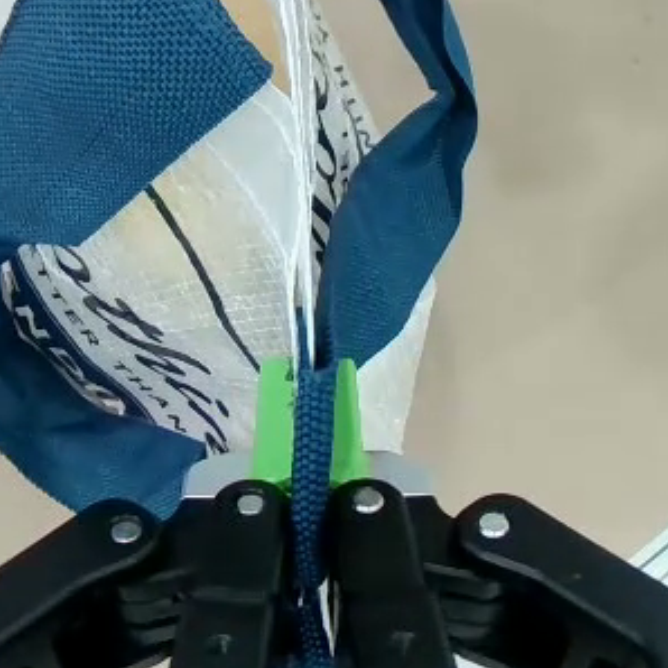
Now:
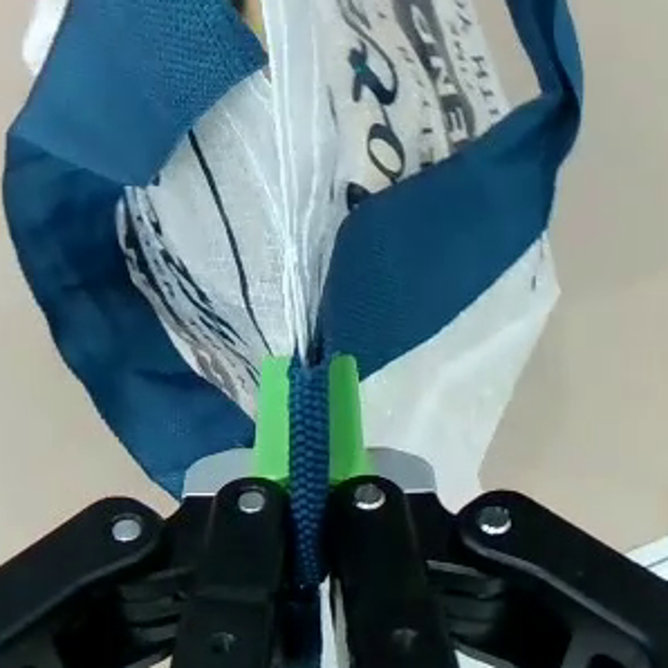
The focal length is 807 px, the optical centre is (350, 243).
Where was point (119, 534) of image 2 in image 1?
on the gripper
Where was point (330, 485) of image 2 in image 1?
on the gripper
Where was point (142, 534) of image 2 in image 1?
on the gripper
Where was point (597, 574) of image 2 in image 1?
on the gripper
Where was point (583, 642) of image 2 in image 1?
on the gripper
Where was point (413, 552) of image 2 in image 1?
on the gripper
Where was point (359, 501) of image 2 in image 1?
on the gripper
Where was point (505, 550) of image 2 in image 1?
on the gripper
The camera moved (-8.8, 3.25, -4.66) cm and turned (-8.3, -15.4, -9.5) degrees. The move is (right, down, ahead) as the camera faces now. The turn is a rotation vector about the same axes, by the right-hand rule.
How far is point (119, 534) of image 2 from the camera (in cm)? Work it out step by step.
Match in image 1: it moves with the camera, so can't triangulate
Depth by eye ≈ 10.5 cm
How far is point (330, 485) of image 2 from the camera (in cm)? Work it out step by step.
Match in image 1: it moves with the camera, so can't triangulate
Depth by eye ≈ 12.0 cm
